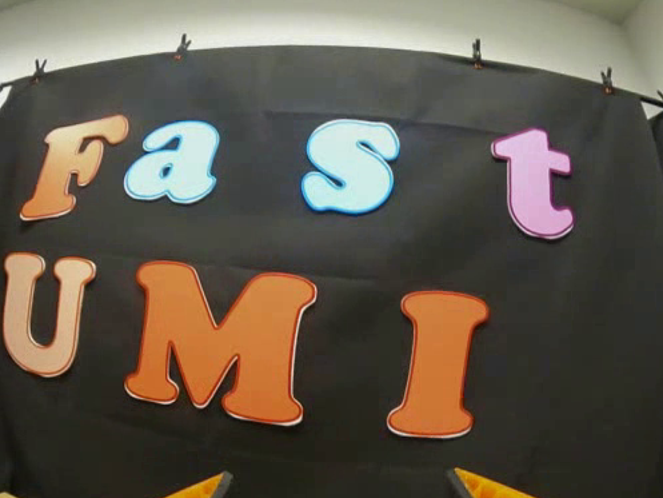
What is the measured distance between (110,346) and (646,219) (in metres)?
1.06

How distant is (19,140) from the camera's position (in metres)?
0.88

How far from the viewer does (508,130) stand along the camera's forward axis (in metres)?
0.76

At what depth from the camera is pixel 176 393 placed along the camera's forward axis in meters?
0.64

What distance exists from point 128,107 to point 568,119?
975 mm

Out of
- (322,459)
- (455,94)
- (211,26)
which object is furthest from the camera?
(211,26)

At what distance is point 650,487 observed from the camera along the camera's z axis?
510 mm

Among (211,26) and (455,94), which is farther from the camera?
(211,26)

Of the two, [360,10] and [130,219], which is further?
[360,10]

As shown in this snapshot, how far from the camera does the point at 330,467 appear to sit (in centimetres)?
59.5

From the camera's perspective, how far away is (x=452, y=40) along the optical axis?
1551mm

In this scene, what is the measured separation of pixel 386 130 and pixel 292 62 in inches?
11.92

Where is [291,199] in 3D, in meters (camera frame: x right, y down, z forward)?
(-0.069, -0.098, 0.736)

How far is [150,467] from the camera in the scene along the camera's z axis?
1.998 ft

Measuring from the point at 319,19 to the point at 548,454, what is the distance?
71.90 inches

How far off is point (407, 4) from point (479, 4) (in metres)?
0.37

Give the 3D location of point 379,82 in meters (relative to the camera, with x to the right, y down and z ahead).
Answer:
(0.097, -0.396, 0.825)

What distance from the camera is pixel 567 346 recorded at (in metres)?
0.62

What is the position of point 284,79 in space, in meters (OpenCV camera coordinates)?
(-0.099, -0.413, 0.845)

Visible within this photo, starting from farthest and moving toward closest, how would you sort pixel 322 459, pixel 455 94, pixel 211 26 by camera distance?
pixel 211 26
pixel 455 94
pixel 322 459

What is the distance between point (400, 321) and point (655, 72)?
203.2 cm

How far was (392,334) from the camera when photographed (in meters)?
0.65
